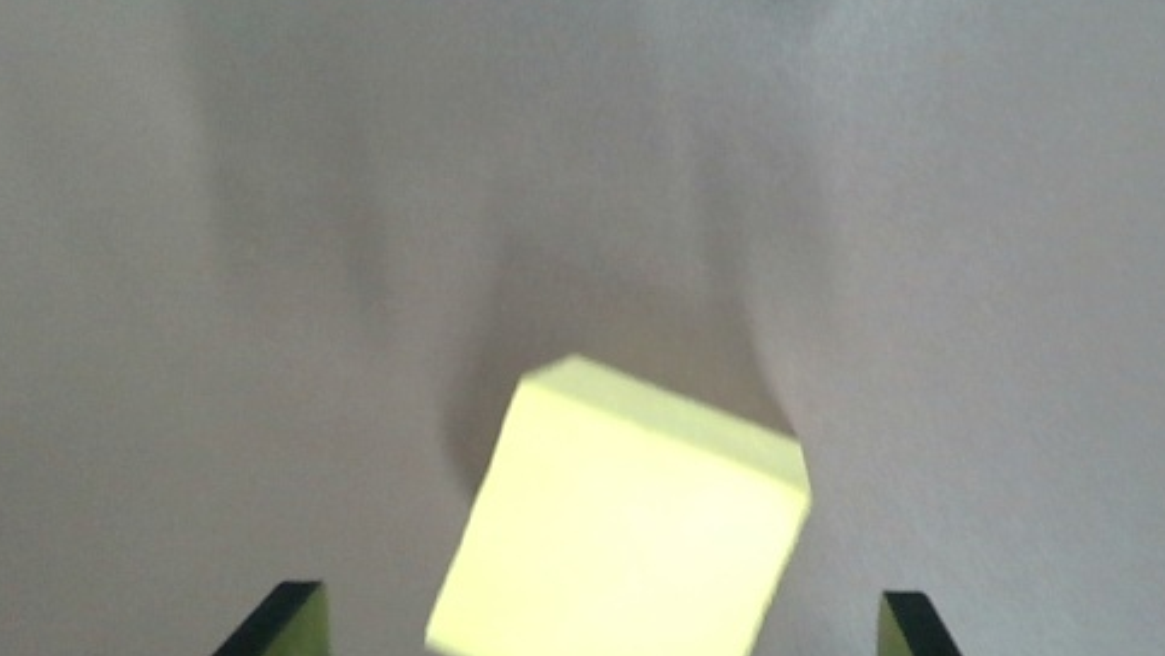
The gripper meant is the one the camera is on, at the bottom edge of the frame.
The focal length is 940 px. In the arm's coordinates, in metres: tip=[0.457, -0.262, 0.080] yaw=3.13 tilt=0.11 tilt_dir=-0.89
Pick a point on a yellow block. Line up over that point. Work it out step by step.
Yellow block: at (637, 517)
Spot straight below the gripper: (623, 587)
Error right in the image ≈ 0.003 m
Error up in the image ≈ 0.014 m
Image right, in the arm's axes = (cos(yaw), sin(yaw)) = (cos(3.13), sin(3.13)) = (-1.000, 0.012)
Image up, in the arm's axes = (-sin(yaw), cos(yaw)) = (-0.012, -1.000)
Move = error right × image right + error up × image up = 0.003 × (-1.000, 0.012) + 0.014 × (-0.012, -1.000) = (-0.003, -0.014) m
Goal = tip + move = (0.457, -0.262) + (-0.003, -0.014) = (0.454, -0.276) m
Distance to move = √((-0.003)² + (-0.014)²) = 0.014 m
Lined up already (within 0.02 m)? 0.014 < 0.02, so yes
